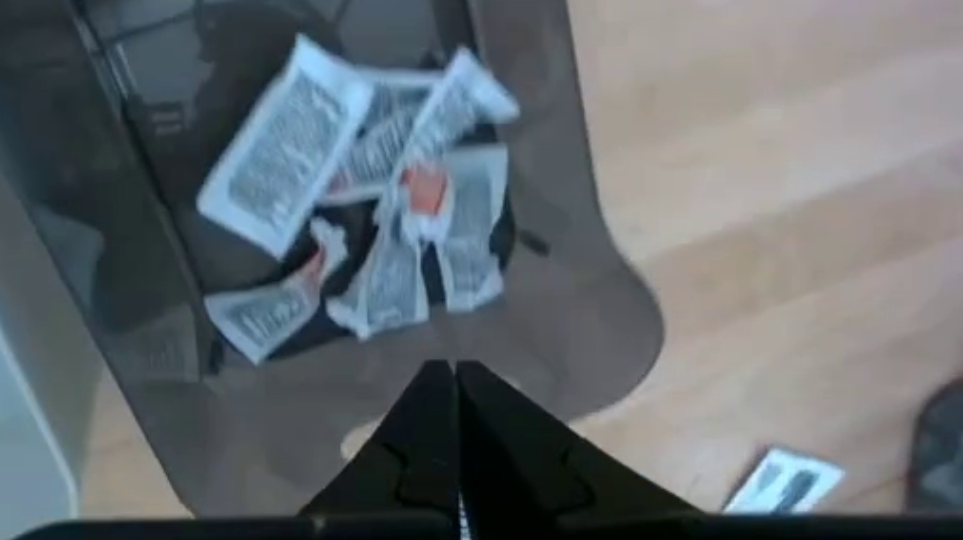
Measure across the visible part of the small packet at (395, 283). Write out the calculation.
Real span: about 4.0 cm
Endpoints: (358, 338), (419, 249)
Span in the image = sqrt((419 - 358)^2 + (338 - 249)^2) = 108 px
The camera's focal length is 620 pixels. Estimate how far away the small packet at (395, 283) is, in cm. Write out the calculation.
Depth = focal length * real span / span in the image = 620 * 4.0 / 108 = 23.0 cm
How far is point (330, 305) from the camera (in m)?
0.222
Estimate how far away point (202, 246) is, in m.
0.214
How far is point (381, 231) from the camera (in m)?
0.211
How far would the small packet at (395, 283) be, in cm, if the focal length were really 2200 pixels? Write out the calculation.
Depth = focal length * real span / span in the image = 2200 * 4.0 / 108 = 81.5 cm
